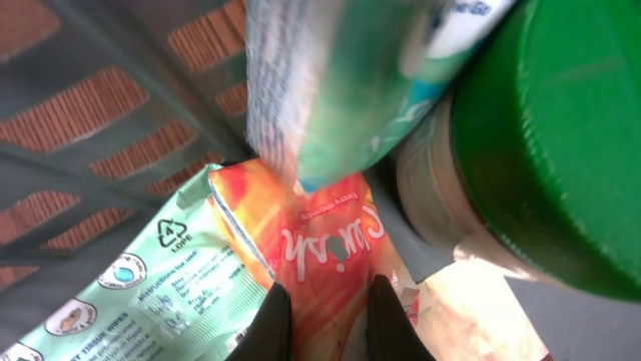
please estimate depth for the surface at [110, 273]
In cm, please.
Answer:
Approximately 9.3 centimetres.
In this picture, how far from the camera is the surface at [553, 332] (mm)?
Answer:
121 millimetres, roughly.
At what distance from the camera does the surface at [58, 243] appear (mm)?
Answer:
Roughly 98 millimetres from the viewpoint.
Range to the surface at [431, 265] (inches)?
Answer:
Looks like 4.8 inches.
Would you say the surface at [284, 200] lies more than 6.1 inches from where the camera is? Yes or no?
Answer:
no
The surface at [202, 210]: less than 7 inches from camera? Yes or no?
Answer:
yes
